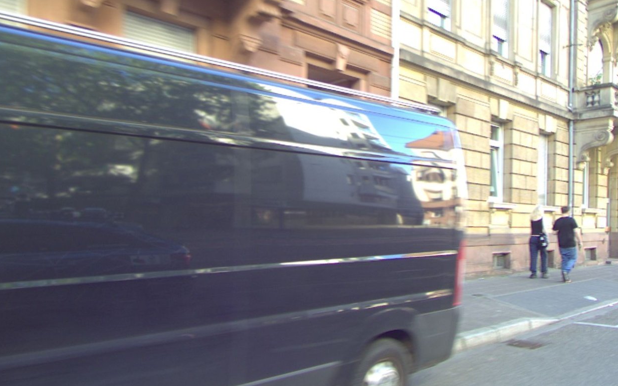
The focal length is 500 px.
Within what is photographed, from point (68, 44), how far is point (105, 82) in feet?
0.72

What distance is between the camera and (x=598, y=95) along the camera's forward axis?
15424mm

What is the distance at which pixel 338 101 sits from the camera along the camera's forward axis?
11.3 ft

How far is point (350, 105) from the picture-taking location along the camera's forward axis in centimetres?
340

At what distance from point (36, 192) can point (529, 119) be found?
13.8 metres

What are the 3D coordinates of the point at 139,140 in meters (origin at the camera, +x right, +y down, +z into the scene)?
(-0.86, -0.26, 2.50)

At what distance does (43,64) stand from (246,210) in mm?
1223

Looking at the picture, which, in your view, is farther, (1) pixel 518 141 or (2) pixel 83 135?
(1) pixel 518 141

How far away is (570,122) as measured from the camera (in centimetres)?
1575

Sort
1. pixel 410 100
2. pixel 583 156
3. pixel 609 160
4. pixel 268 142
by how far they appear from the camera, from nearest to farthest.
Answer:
1. pixel 268 142
2. pixel 410 100
3. pixel 583 156
4. pixel 609 160

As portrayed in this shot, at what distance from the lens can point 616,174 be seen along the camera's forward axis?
18.6m

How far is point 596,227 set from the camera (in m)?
16.6

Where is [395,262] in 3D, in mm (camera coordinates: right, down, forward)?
(634, 498, 3664)

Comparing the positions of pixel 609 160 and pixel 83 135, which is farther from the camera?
pixel 609 160

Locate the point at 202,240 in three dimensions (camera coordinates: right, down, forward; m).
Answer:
(-0.58, 0.25, 2.68)

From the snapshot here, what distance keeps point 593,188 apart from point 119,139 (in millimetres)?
18064

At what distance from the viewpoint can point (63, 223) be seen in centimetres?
224

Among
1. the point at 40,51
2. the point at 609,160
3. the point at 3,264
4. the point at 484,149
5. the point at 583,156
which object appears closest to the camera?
the point at 3,264

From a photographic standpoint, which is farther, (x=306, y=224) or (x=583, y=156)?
(x=583, y=156)

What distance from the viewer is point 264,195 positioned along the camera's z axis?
2.96 metres

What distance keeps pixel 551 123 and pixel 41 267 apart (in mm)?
15143

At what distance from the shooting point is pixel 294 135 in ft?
10.2

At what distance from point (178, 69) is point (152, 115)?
29cm
